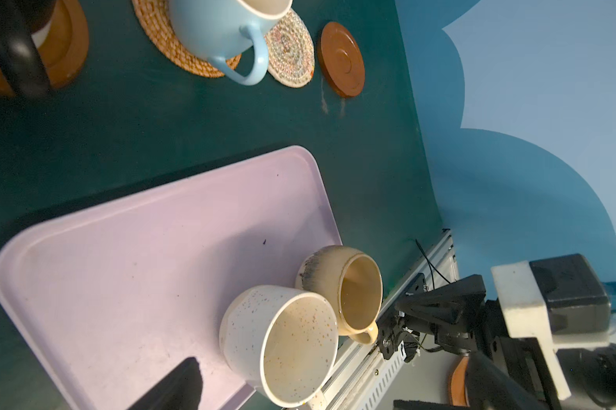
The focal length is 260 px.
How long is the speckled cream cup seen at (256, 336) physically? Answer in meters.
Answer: 0.114
